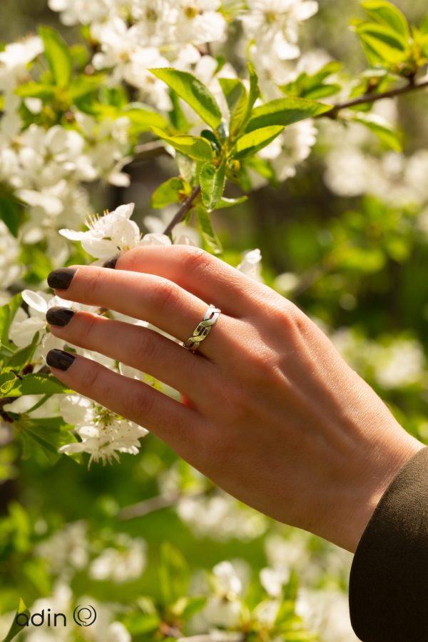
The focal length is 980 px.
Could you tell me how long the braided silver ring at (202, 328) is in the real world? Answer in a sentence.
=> Along its longest axis, the braided silver ring at (202, 328) measures 1.9 cm.
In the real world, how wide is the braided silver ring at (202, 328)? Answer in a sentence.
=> Width-wise, the braided silver ring at (202, 328) comes in at 0.5 cm.
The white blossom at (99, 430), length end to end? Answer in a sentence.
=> The overall length of the white blossom at (99, 430) works out to 3.7 cm.
